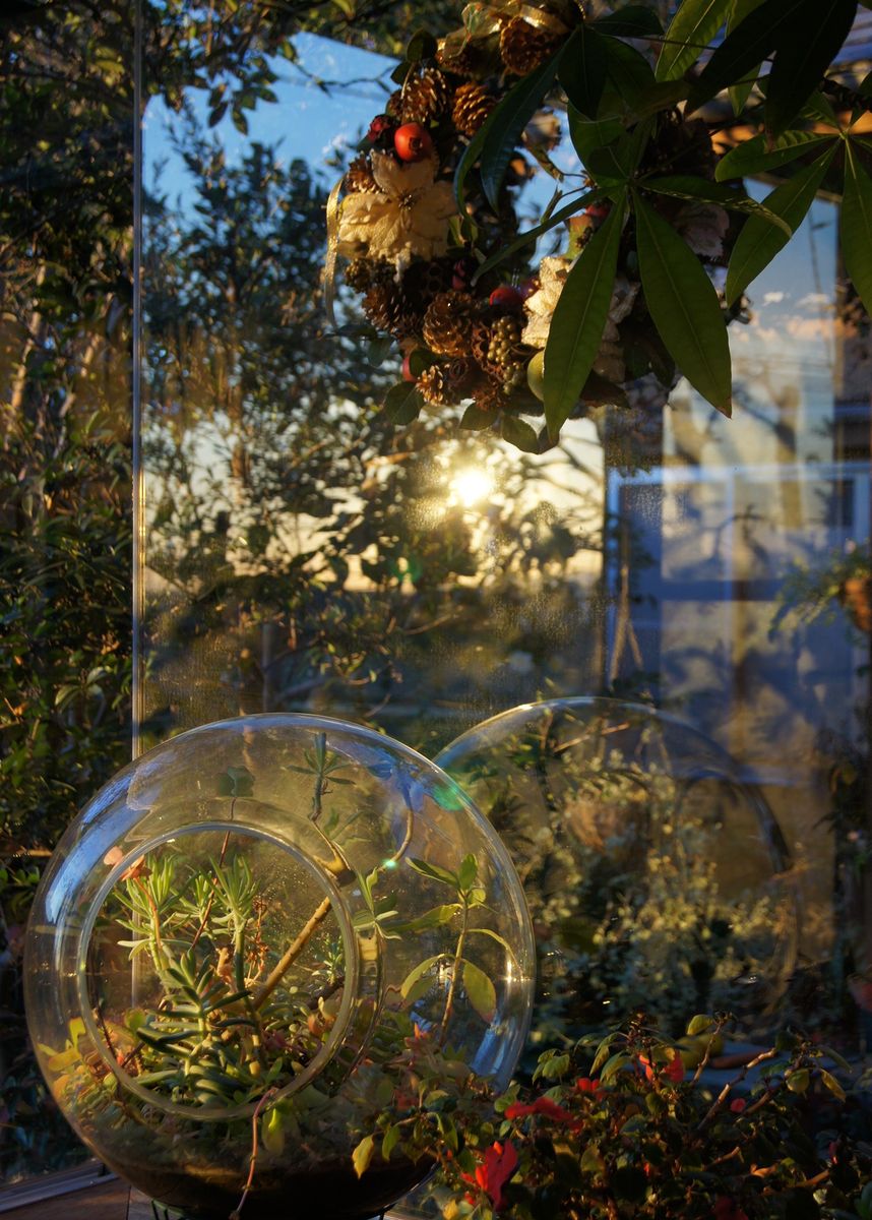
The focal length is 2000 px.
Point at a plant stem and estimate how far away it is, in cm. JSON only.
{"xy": [455, 972], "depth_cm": 85.5}
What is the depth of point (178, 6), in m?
1.358
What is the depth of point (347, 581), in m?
1.284
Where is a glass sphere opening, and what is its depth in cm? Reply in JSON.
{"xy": [218, 970], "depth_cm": 84.7}
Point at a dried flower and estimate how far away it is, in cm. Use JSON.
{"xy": [397, 212], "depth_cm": 101.4}
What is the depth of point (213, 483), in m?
1.330
